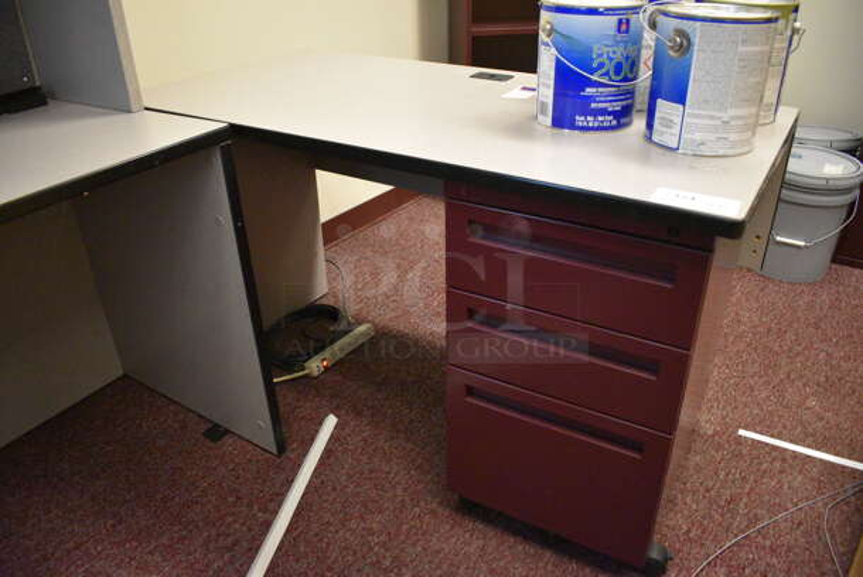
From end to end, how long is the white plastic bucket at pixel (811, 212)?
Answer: 0.37 m
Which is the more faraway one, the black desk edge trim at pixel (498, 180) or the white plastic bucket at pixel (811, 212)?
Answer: the white plastic bucket
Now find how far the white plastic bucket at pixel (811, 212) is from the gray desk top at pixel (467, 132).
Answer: 1.29 m
